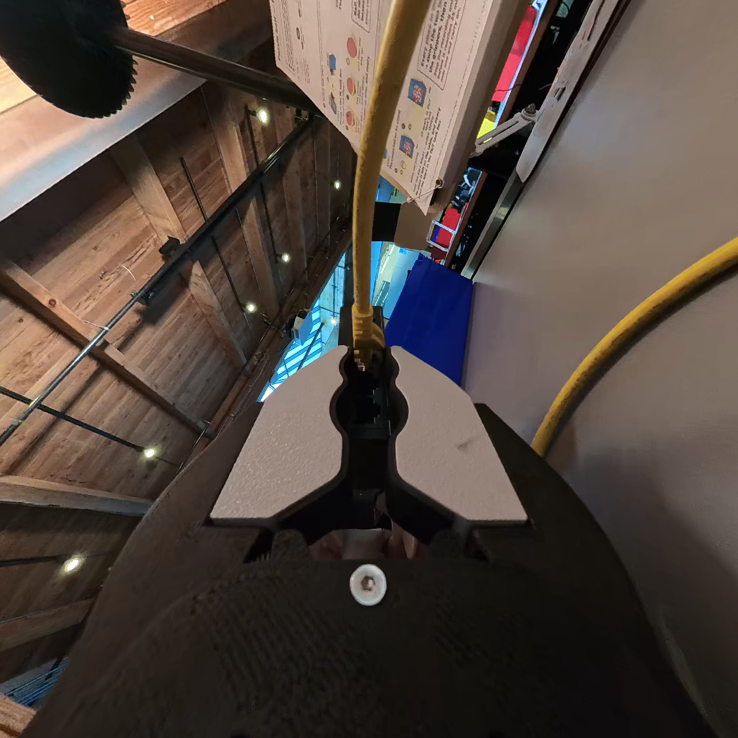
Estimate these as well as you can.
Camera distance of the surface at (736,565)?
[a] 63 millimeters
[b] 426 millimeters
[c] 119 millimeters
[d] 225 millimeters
a
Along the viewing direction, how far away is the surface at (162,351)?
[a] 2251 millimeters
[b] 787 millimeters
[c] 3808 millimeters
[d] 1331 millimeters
c
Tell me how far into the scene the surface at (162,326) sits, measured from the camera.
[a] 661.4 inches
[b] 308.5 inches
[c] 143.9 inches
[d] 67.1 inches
c
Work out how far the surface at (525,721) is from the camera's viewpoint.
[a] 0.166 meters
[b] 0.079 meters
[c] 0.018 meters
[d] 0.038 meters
d
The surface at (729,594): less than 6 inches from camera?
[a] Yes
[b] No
a
